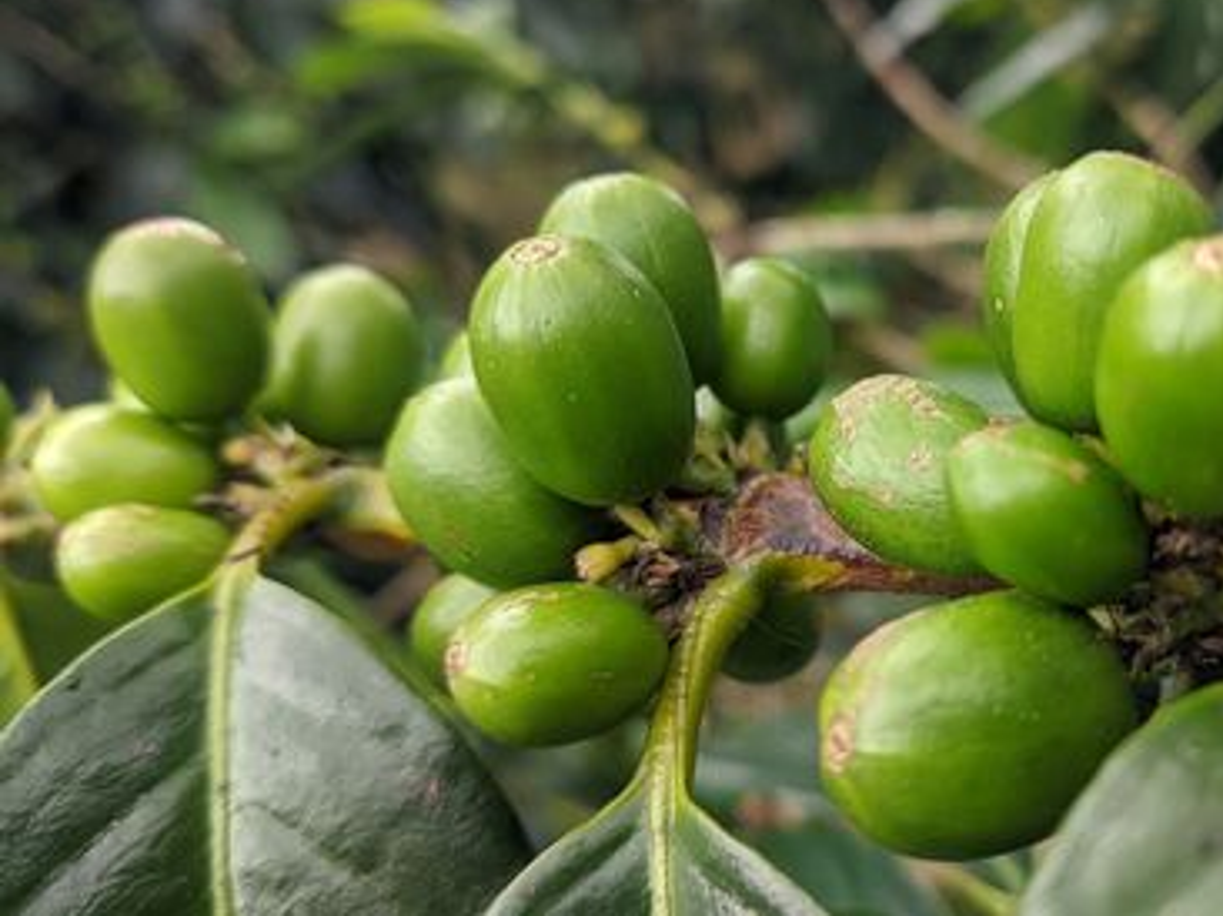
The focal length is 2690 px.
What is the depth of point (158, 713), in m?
0.16
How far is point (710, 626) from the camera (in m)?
0.15
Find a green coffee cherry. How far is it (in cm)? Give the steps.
Location: (970, 723)
Endpoints: (823, 780), (1117, 666)
Size in pixels = √((1117 - 823)² + (780 - 666)²) = 315 px
Actual size ≈ 1.5 cm
Depth = focal length · actual size / size in pixels = 2690 · 1.5 / 315 = 12.8 cm
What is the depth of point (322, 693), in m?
0.16
